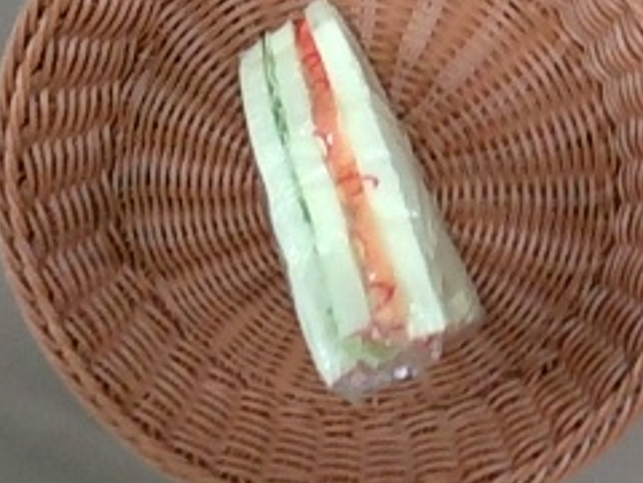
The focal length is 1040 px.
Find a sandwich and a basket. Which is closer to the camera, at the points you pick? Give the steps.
Sandwich: pixel (381, 288), depth ≈ 35.3 cm
Basket: pixel (529, 41), depth ≈ 42.3 cm
Compare the depths: 35.3 < 42.3
Closer to the camera: sandwich
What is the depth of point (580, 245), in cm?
45.2
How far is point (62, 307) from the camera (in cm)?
44.3
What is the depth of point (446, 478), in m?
0.461
